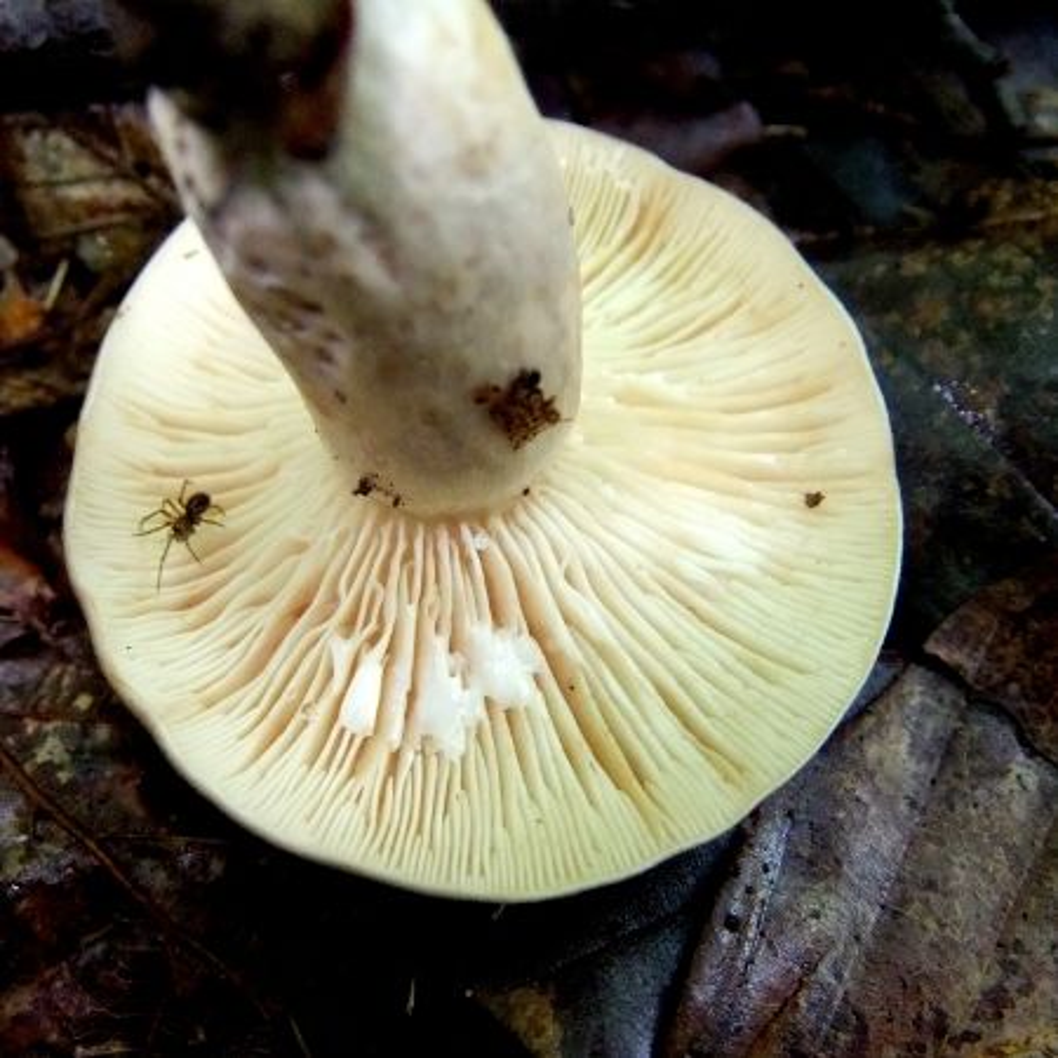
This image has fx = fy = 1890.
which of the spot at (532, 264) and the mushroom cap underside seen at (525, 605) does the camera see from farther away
mushroom cap underside seen at (525, 605)
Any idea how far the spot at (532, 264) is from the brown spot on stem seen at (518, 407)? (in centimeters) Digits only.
1.3
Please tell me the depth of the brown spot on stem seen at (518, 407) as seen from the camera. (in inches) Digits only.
5.8
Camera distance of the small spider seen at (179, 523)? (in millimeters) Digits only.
168
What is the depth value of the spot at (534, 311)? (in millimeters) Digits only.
142
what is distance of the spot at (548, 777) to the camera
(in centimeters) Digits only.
15.6
